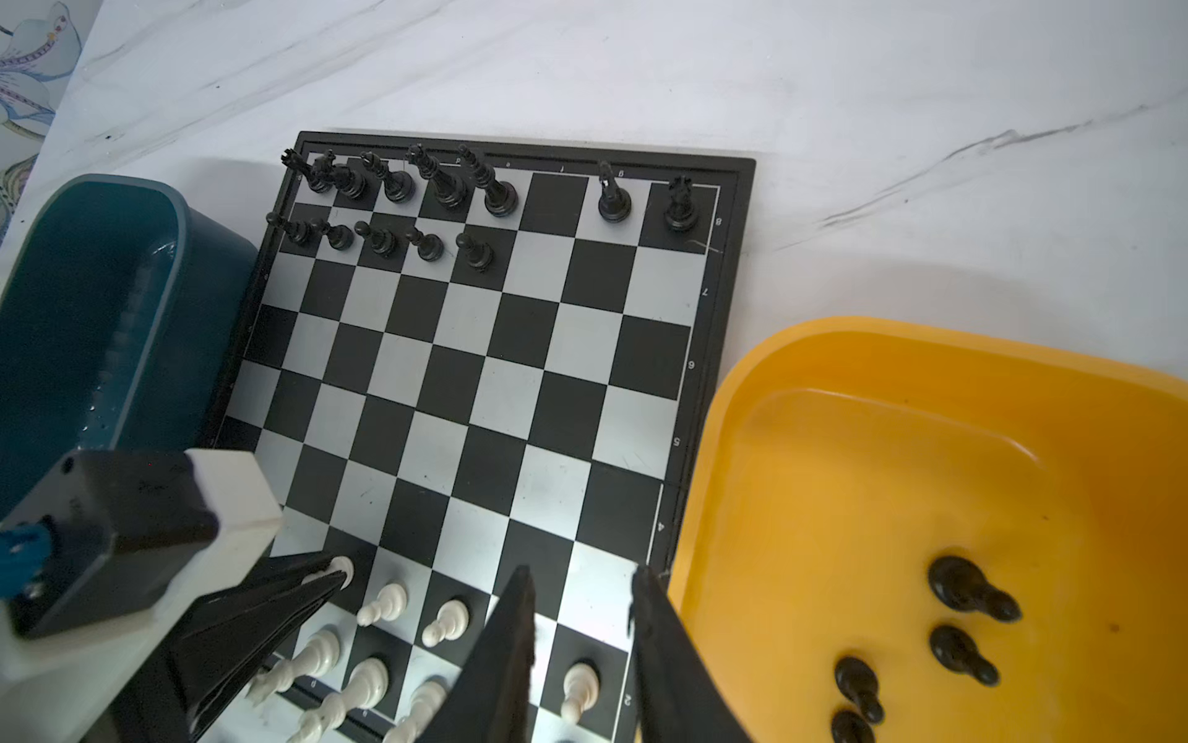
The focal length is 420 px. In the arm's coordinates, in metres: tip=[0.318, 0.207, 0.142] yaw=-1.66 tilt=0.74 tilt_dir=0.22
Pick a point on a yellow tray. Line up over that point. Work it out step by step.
Yellow tray: pixel (836, 335)
Spot straight below the gripper: (635, 518)
Error right in the image ≈ 0.081 m
Error up in the image ≈ 0.067 m
Image right, in the arm's axes = (cos(yaw), sin(yaw)) = (cos(-1.66), sin(-1.66)) = (-0.089, -0.996)
Image up, in the arm's axes = (-sin(yaw), cos(yaw)) = (0.996, -0.089)
Move = error right × image right + error up × image up = 0.081 × (-0.089, -0.996) + 0.067 × (0.996, -0.089) = (0.060, -0.087) m
Goal = tip + move = (0.318, 0.207) + (0.060, -0.087) = (0.378, 0.120) m
Distance to move = √(0.060² + (-0.087)²) = 0.106 m
Lined up before moving (within 0.02 m)? 0.106 ≥ 0.02, so no
